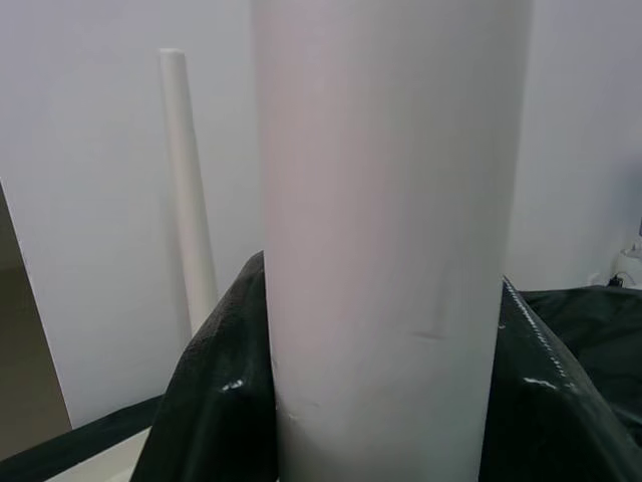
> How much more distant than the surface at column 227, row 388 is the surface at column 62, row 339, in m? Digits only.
0.414
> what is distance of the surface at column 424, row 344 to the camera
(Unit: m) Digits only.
0.054
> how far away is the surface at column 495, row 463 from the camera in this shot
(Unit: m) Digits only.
0.060
